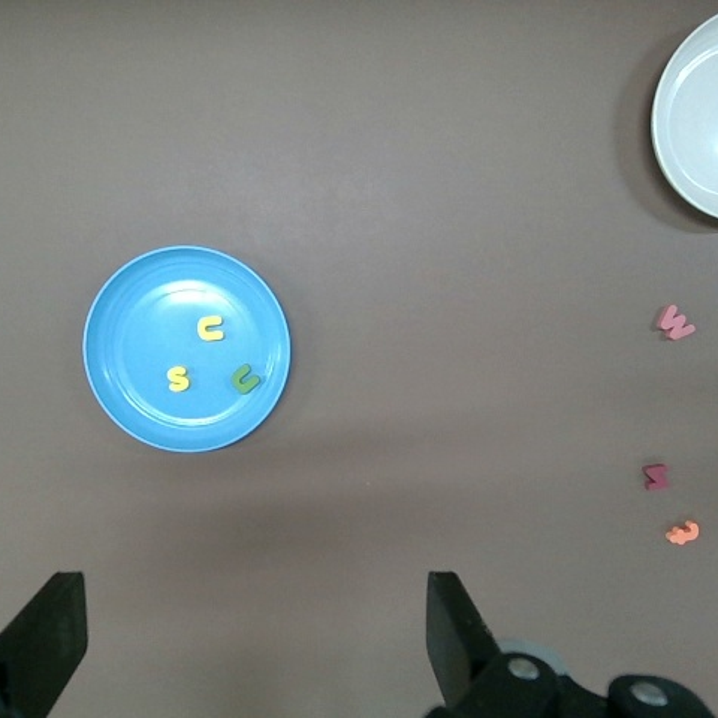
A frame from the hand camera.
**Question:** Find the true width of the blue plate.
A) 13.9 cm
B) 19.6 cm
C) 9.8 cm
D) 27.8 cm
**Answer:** B

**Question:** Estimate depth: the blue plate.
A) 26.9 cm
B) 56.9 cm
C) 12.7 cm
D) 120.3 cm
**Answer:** B

